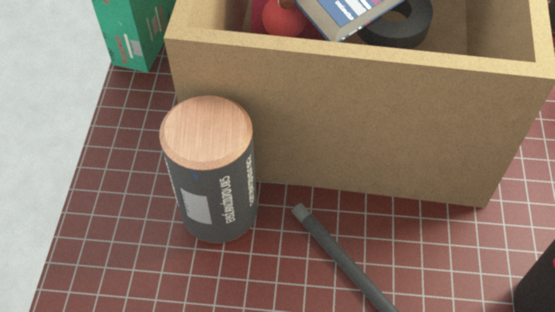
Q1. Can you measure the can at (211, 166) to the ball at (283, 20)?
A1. 178 millimetres

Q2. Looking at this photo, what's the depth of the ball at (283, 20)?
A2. 541 millimetres

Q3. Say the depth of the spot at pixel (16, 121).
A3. 1671 millimetres

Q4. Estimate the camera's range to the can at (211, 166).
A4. 425 millimetres

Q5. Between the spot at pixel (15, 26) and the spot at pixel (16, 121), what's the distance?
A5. 366 millimetres

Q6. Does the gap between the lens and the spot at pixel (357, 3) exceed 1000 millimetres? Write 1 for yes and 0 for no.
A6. 0

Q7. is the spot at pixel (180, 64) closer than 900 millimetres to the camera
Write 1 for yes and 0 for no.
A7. 1

